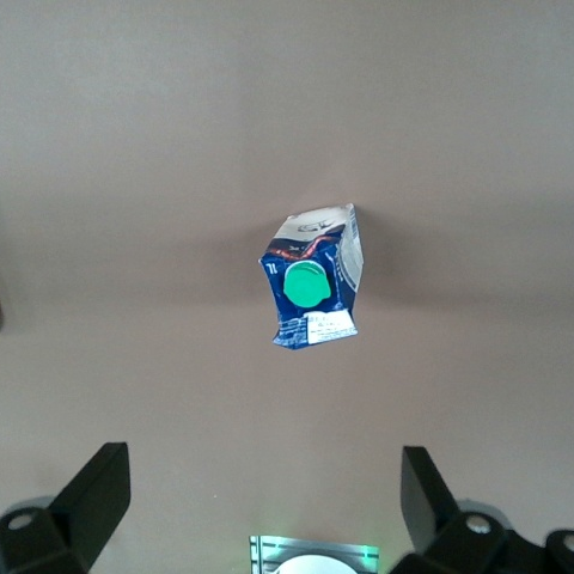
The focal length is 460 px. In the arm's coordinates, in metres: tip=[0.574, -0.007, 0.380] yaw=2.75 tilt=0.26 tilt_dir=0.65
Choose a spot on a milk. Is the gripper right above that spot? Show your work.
Milk: at (315, 291)
Spot straight below the gripper: (319, 276)
Error right in the image ≈ -0.003 m
Error up in the image ≈ -0.012 m
Image right, in the arm's axes = (cos(yaw), sin(yaw)) = (cos(2.75), sin(2.75)) = (-0.924, 0.382)
Image up, in the arm's axes = (-sin(yaw), cos(yaw)) = (-0.382, -0.924)
Move = error right · image right + error up · image up = -0.003 · (-0.924, 0.382) + (-0.012) · (-0.382, -0.924) = (0.007, 0.010) m
Goal = tip + move = (0.574, -0.007) + (0.007, 0.010) = (0.581, 0.003) m
Distance to move = √(0.007² + 0.010²) = 0.012 m
Lined up (within 0.02 m)? 0.012 < 0.02, so yes
